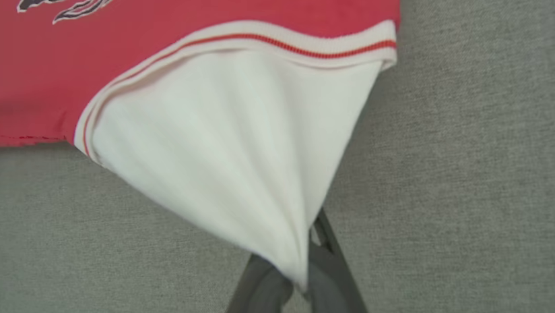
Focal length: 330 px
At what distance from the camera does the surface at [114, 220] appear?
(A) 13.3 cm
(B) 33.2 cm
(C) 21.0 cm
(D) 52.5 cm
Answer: C
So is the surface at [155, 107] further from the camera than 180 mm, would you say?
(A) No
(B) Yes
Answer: A
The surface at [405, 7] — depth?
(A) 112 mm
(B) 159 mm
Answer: B
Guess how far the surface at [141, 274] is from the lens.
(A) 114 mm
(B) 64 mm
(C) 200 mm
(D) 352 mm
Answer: C
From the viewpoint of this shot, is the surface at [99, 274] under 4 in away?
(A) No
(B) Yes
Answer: A
